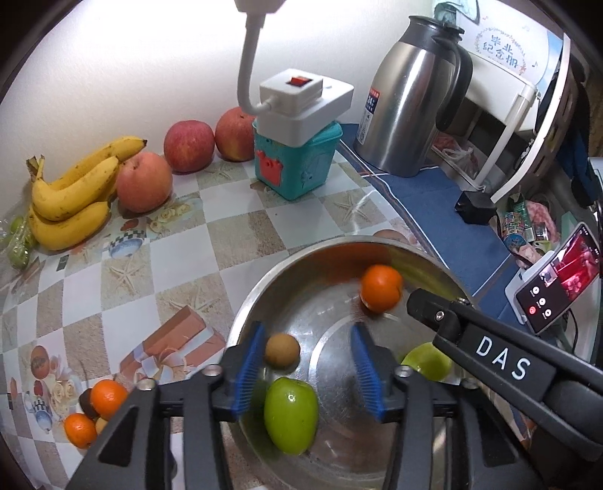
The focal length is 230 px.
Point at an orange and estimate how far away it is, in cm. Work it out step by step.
Pixel: (381, 281)
Endpoints: (360, 287), (402, 290)
Size in the image = √((402 - 360)² + (290 - 287)²) = 42 px
True size ≈ 3.5 cm
Depth = focal length · true size / size in the image = 230 · 3.5 / 42 = 19.2 cm
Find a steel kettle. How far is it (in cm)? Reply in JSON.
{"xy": [413, 113], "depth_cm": 25.2}
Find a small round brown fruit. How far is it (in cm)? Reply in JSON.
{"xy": [281, 352], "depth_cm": 15.7}
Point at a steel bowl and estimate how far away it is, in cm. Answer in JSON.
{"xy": [308, 298], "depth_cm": 19.7}
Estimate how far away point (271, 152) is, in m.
0.220
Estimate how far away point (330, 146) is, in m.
0.226
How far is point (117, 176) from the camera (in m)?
0.207
